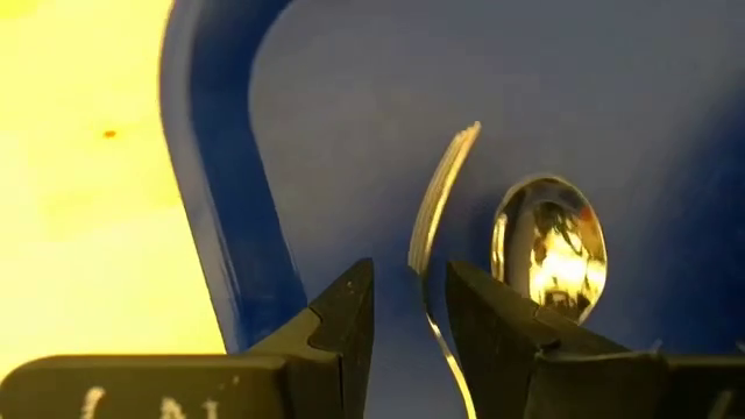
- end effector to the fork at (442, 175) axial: 3 centimetres.
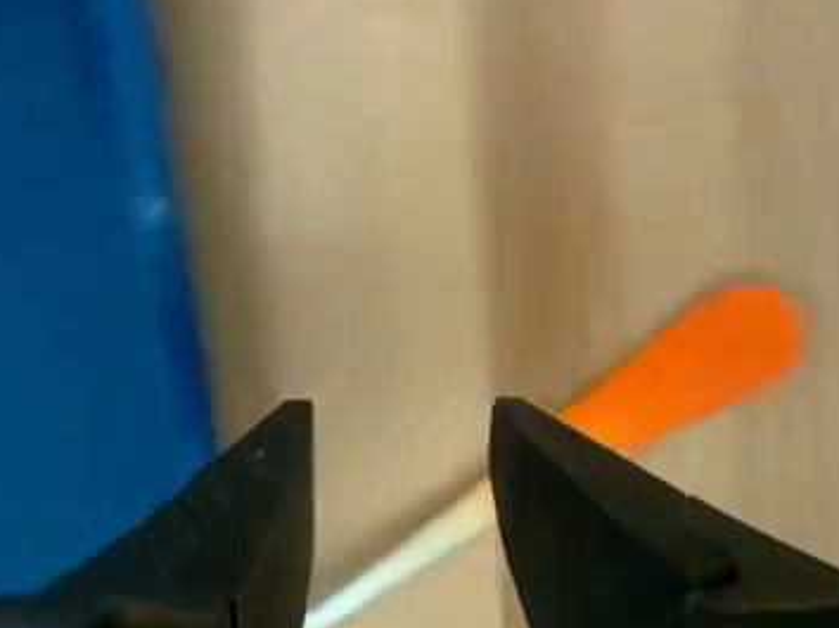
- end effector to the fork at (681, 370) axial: 4 centimetres.
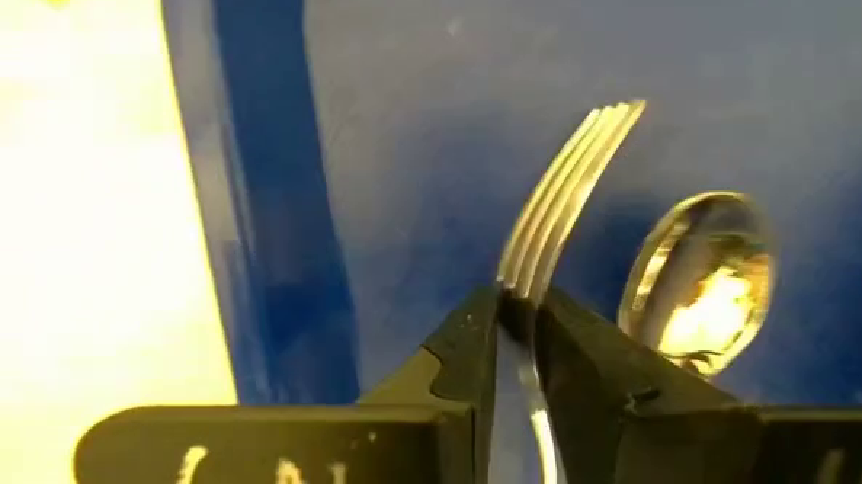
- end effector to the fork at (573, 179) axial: 1 centimetre.
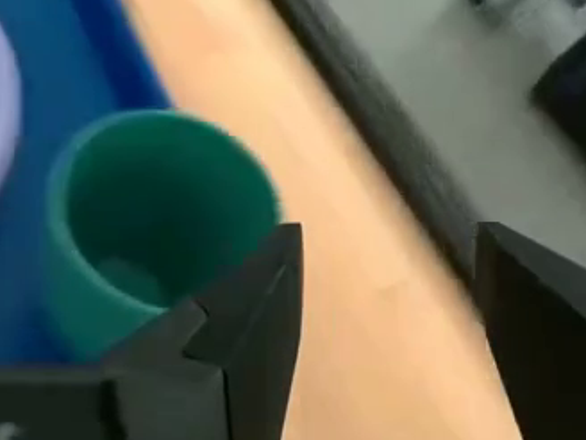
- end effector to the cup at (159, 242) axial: 13 centimetres.
